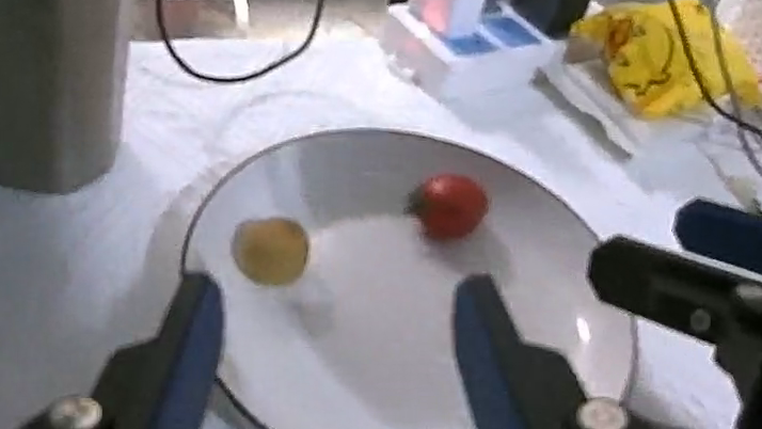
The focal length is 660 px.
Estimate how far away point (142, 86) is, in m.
0.345
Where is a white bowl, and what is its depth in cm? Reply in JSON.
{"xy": [339, 364], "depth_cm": 23.1}
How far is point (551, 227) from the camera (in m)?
0.281
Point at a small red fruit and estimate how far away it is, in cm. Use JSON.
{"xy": [453, 205], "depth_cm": 27.6}
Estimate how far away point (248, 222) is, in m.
0.253
